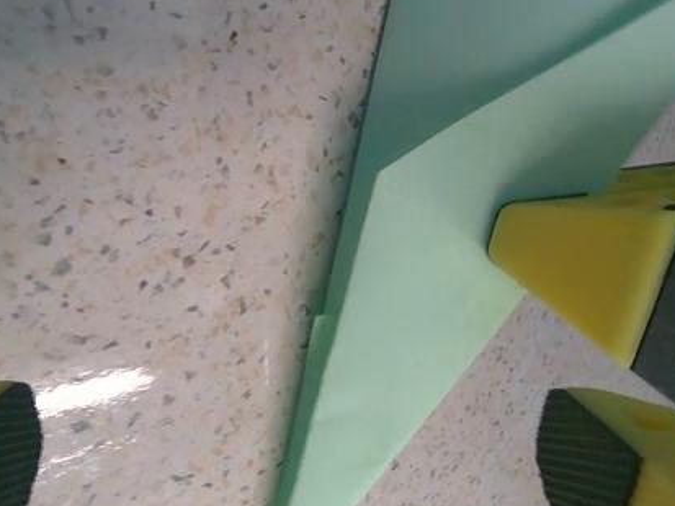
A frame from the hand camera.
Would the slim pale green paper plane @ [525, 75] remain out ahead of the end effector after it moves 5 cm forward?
yep
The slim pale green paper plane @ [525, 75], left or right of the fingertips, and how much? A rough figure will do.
right: 0.06 m
